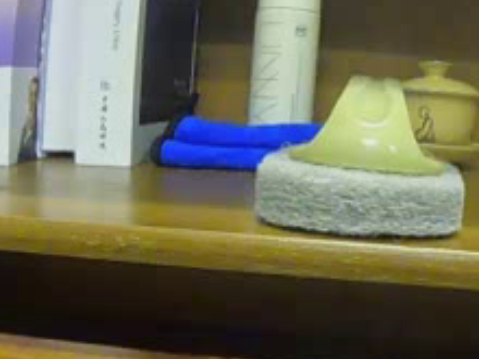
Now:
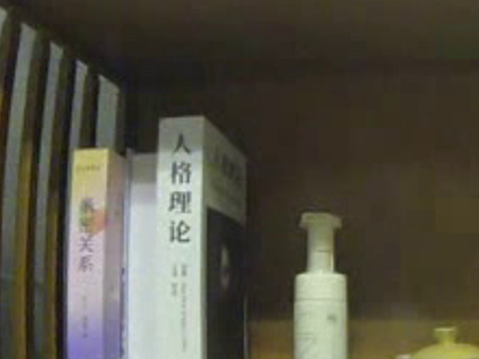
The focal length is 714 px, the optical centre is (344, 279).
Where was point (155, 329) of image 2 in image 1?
[82, 28]
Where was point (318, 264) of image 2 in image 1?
out of view
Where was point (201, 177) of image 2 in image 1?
out of view
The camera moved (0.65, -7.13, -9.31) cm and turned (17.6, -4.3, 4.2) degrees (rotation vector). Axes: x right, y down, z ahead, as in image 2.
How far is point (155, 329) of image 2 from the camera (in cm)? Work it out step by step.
Same point in image 1: (82, 28)
Lens distortion: too large to triangulate
Estimated depth ≈ 50.7 cm
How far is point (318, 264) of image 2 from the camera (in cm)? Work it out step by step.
Same point in image 1: out of view, so can't triangulate
Estimated depth ≈ 58.9 cm
